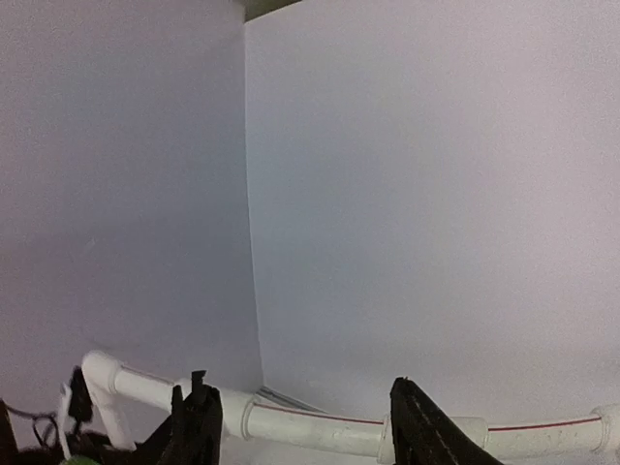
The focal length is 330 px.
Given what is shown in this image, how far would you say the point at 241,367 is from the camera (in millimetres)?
782

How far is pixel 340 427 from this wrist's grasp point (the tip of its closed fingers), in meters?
0.114

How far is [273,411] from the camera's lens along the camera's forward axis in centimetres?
20.2

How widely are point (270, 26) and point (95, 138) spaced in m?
0.450

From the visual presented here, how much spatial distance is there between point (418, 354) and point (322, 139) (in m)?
0.440

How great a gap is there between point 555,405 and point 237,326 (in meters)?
0.691

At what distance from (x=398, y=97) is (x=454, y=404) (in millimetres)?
561

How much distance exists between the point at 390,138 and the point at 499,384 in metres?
0.467

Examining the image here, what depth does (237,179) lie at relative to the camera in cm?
73.2

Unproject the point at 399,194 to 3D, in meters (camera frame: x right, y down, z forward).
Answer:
(0.164, -0.066, 0.549)

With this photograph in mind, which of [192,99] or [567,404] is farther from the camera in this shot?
[192,99]

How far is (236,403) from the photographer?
0.679 feet

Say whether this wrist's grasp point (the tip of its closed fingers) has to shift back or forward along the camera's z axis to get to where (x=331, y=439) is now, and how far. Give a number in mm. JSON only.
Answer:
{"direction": "forward", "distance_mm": 84}

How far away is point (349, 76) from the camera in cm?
56.9

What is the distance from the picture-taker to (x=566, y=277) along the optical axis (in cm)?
39.5

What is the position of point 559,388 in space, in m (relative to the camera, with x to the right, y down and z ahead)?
(0.424, 0.257, 0.396)

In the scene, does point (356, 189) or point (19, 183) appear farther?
point (356, 189)

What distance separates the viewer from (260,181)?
0.724 meters

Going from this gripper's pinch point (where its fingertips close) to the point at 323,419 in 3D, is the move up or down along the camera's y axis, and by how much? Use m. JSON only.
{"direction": "down", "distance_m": 0.068}

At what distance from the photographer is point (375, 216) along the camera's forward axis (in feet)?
1.905

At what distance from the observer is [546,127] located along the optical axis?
0.391 meters

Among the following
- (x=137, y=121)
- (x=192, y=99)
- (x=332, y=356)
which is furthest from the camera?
(x=332, y=356)

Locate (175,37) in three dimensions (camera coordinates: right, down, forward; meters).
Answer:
(-0.251, -0.388, 0.551)

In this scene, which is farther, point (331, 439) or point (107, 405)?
point (107, 405)

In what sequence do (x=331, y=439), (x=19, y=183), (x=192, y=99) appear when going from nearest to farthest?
(x=331, y=439) → (x=19, y=183) → (x=192, y=99)

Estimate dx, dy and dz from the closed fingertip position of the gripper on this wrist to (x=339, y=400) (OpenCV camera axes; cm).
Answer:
(7.9, 31.9, 58.0)

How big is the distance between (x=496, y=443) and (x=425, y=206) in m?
0.416
